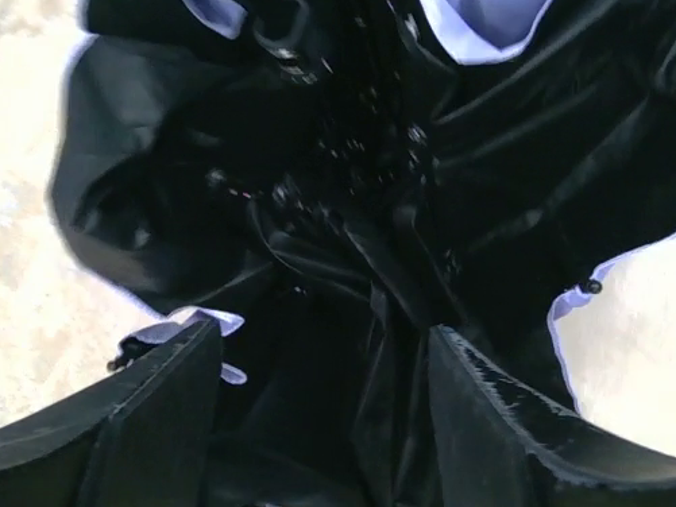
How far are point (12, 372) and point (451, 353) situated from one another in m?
0.340

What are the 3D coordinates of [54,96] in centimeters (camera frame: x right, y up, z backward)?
(-17.7, 9.8, -36.5)

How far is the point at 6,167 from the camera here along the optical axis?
0.369 meters

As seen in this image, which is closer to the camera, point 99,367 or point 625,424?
point 625,424

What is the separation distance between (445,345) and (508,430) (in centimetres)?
4.5

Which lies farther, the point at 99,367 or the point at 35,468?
the point at 99,367

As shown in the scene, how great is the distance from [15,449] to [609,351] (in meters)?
0.310

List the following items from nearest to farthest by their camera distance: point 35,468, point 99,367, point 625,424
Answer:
point 35,468 < point 625,424 < point 99,367

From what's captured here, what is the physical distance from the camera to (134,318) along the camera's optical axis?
356 mm

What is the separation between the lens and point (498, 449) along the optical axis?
0.080 metres

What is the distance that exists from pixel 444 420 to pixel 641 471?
0.201ft

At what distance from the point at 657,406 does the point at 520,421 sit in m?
0.278

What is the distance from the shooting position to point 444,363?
12.3cm

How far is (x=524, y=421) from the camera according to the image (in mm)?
85

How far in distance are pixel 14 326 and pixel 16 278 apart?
0.030 m

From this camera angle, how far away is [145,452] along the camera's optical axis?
0.093 metres

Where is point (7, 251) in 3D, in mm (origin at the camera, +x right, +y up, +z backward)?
(-207, 1, -369)

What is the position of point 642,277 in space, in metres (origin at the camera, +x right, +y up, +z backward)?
(0.167, -0.013, -0.314)

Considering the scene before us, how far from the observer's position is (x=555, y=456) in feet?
0.230

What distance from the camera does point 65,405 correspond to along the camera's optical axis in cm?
9.4

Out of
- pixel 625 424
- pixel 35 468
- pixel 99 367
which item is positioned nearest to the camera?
pixel 35 468

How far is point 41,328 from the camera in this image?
1.197ft
